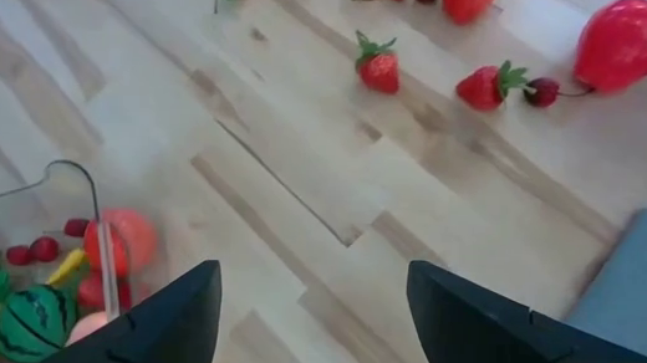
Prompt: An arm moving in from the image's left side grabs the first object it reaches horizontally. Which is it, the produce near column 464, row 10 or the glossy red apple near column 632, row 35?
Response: the produce

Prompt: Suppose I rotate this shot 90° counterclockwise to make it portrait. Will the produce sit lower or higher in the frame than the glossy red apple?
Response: lower

